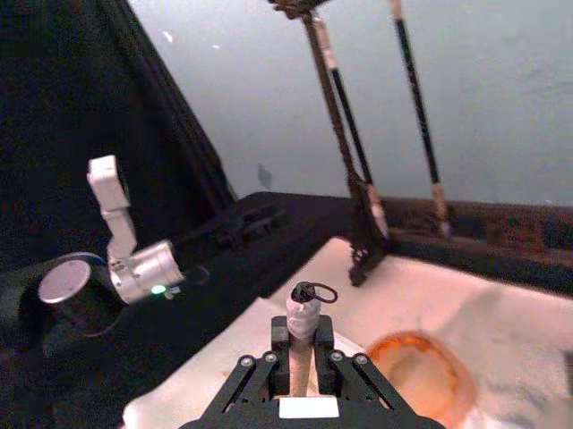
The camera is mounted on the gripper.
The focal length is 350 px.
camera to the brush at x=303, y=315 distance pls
~143 millimetres.
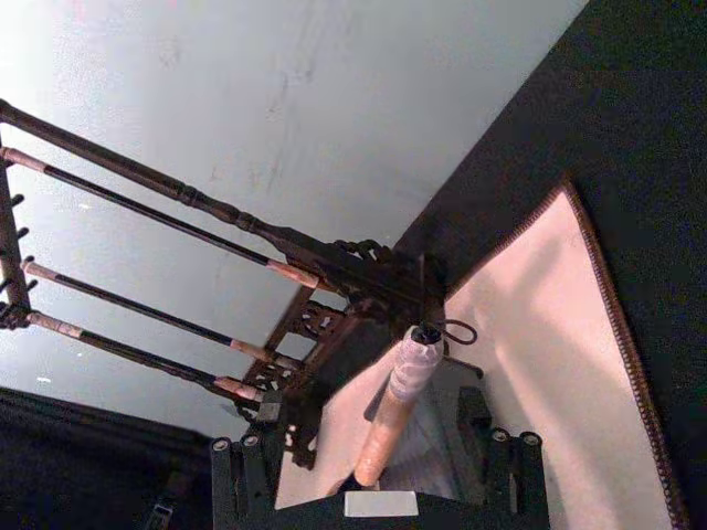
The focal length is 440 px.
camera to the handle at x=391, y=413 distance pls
~176 millimetres.
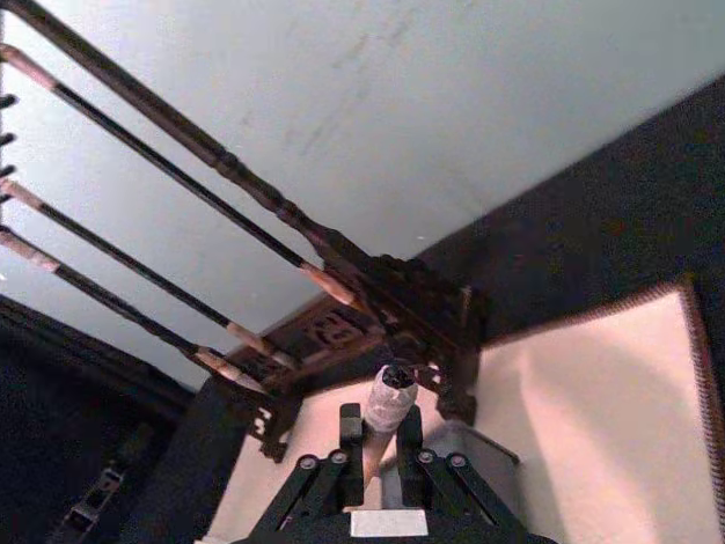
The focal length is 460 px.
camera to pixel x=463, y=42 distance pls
~320 millimetres.
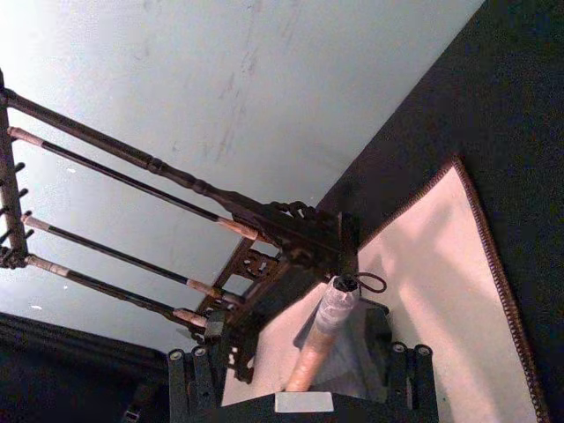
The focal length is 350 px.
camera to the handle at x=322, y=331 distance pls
~169 millimetres.
